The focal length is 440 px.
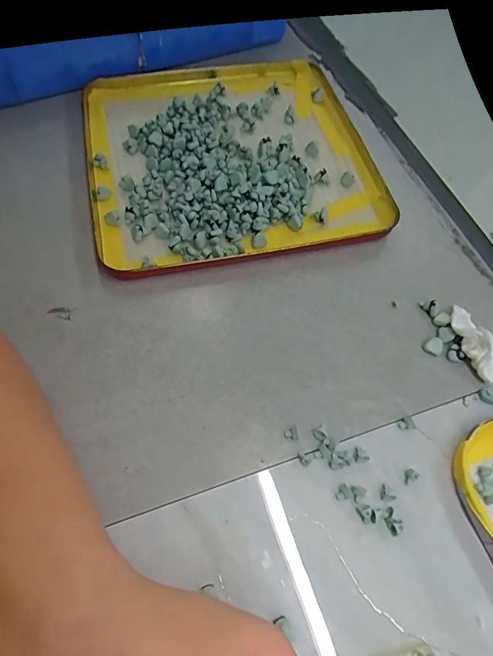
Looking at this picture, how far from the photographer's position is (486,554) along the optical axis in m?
0.25

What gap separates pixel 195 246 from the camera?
0.33 m

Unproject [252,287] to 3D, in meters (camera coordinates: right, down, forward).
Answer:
(0.005, -0.030, 0.328)

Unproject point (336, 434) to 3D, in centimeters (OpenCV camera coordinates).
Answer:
(5.6, 6.6, 27.5)

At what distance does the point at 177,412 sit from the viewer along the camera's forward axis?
282mm

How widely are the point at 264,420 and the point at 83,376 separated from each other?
0.12 metres

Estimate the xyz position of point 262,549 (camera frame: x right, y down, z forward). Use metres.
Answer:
(0.009, 0.123, 0.244)

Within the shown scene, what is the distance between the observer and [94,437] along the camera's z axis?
26.9 centimetres

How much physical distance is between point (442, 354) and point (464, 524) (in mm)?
109

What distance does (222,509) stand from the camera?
25.4 centimetres

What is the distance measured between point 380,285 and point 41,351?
24.9 centimetres

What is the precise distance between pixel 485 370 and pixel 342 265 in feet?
0.41

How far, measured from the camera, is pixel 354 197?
37.3cm

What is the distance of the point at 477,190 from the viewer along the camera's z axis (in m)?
0.40

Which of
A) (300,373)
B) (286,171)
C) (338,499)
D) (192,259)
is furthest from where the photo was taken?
(286,171)

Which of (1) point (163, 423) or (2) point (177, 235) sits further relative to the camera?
(2) point (177, 235)

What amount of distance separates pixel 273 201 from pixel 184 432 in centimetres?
19.4

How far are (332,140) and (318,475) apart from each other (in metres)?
0.30

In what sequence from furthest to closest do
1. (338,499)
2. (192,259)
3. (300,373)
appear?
(192,259) > (300,373) > (338,499)

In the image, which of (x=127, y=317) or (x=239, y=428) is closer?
(x=239, y=428)

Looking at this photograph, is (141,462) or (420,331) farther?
(420,331)

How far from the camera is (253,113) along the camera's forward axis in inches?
16.40

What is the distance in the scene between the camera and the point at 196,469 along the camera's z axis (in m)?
0.26
